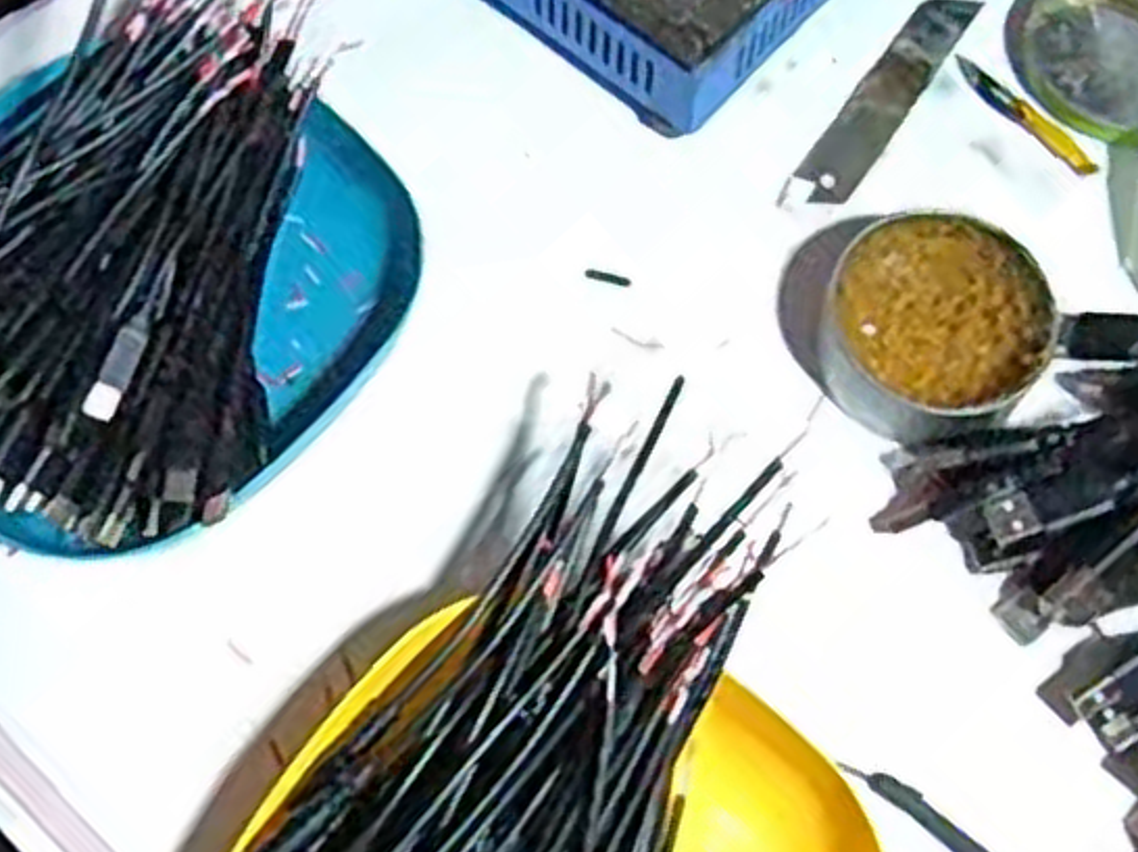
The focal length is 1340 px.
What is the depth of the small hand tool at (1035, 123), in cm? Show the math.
Opposite edges: (956, 62), (1096, 172)
True size across the line of sight: about 5.8 cm
Size in pixels = sqrt((1096 - 956)^2 + (172 - 62)^2) = 178 px
Distance = focal length * true size / size in pixels = 1340 * 5.8 / 178 = 43.7 cm
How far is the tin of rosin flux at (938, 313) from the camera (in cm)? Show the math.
Opposite edges: (817, 327), (1059, 327)
True size across the line of sight: about 6.9 cm
Size in pixels = 1059 - 817 = 242 px
Distance = focal length * true size / size in pixels = 1340 * 6.9 / 242 = 38.2 cm
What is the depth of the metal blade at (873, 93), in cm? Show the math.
Opposite edges: (958, 0), (807, 203)
True size across the line of sight: about 8.3 cm
Size in pixels = sqrt((958 - 807)^2 + (203 - 0)^2) = 253 px
Distance = focal length * true size / size in pixels = 1340 * 8.3 / 253 = 44.0 cm
